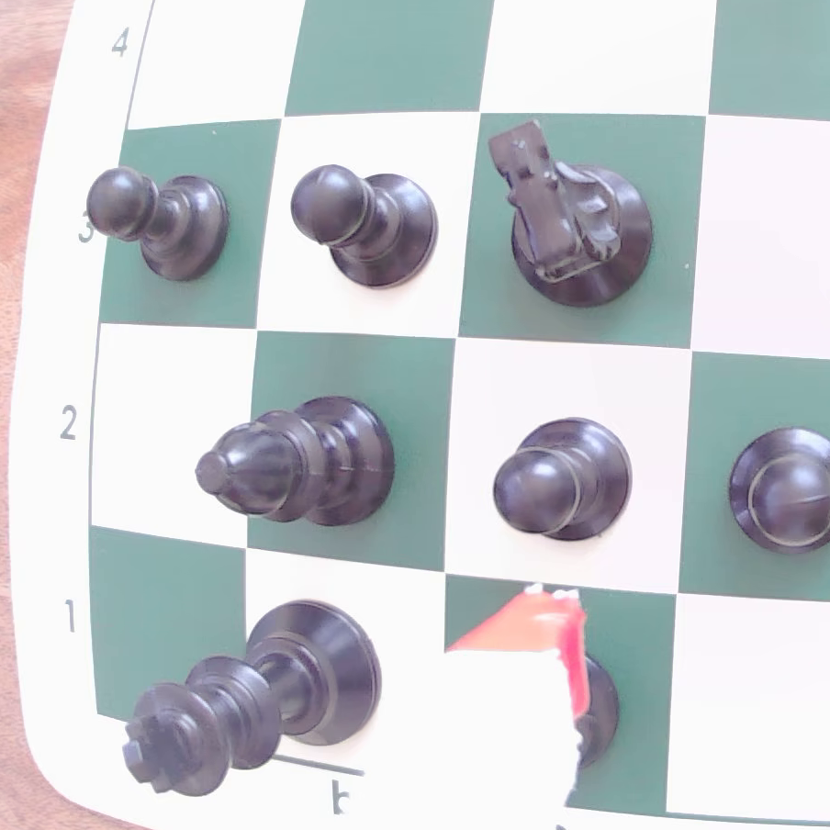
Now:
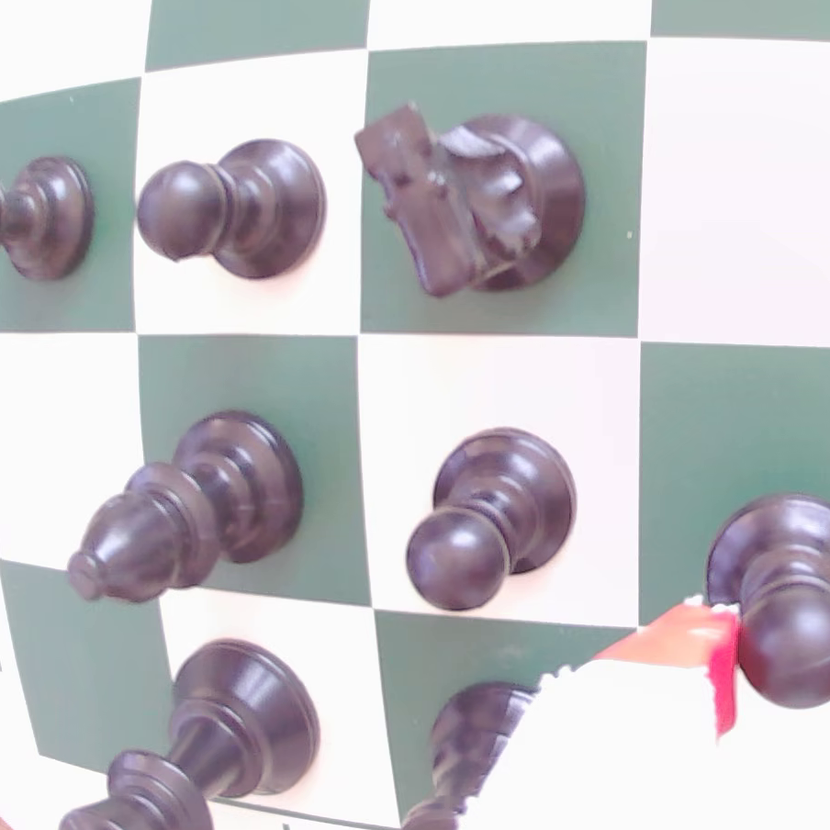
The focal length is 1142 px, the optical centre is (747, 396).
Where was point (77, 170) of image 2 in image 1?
[216, 189]
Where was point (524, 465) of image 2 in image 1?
[593, 442]
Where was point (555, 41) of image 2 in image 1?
[634, 110]
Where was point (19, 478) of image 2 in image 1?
[125, 454]
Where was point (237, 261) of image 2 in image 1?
[358, 266]
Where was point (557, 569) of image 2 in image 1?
[609, 540]
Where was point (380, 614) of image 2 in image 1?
[451, 578]
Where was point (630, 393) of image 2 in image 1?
[682, 391]
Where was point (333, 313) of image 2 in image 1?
[436, 319]
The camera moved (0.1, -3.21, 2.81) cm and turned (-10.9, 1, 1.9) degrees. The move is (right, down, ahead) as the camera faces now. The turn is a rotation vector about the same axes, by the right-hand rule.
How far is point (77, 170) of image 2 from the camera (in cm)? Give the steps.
In image 1: (216, 189)
Lens distortion: too large to triangulate
Depth by eye ~ 13.4 cm
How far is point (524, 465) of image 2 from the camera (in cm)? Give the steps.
In image 1: (593, 442)
Lens distortion: small
Corrected for the turn = (593, 442) rotated by (10.9, -1, -1.9) degrees = (569, 229)
Parallax in y = 229 - 465 = -236 px
Pixels from centre = 229 - 396 = -167 px
Depth = (focal length * move down - pixels from centre * move ahead) / parallax = (1142 * (-3.21) - (-167) * 2.81) / (-236) = (-3665.82 - (-469.27)) / (-236) = -3196.55 / (-236) = 13.5 cm
